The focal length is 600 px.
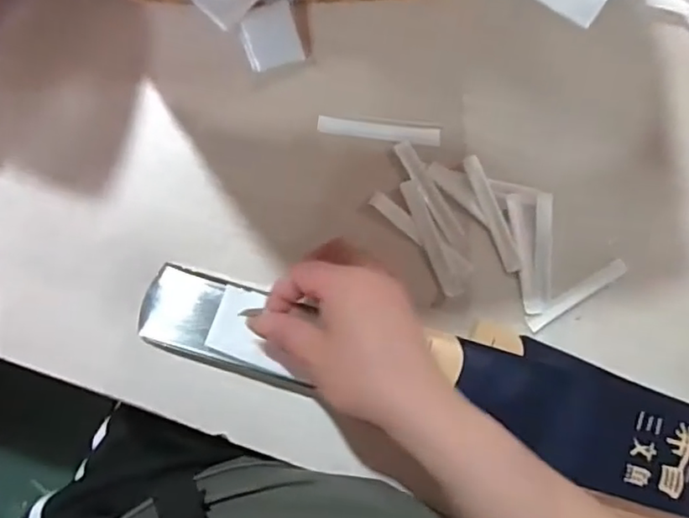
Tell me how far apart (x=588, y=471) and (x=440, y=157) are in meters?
0.25

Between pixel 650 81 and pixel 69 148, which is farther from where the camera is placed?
pixel 650 81

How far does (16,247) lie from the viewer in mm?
406

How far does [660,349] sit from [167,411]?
364 millimetres

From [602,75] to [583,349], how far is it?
217 mm

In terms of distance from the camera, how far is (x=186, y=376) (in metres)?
0.42

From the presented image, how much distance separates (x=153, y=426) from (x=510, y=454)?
255mm

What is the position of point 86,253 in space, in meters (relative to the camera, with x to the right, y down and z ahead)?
(-0.175, -0.003, 0.414)

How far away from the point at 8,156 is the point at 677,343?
0.51 meters

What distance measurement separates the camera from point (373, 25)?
1.503ft

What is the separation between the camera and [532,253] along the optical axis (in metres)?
0.45

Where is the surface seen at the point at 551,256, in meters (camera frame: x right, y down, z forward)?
(0.157, -0.002, 0.455)

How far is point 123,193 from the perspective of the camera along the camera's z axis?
1.396ft

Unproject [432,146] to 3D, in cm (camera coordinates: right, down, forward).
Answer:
(6.6, -8.4, 45.0)

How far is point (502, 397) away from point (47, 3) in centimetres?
41.1

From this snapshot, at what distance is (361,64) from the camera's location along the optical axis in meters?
0.46

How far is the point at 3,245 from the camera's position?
1.331 ft

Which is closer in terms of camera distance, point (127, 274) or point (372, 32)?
point (127, 274)

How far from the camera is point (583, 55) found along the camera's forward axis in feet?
1.57

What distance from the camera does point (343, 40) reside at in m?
0.46
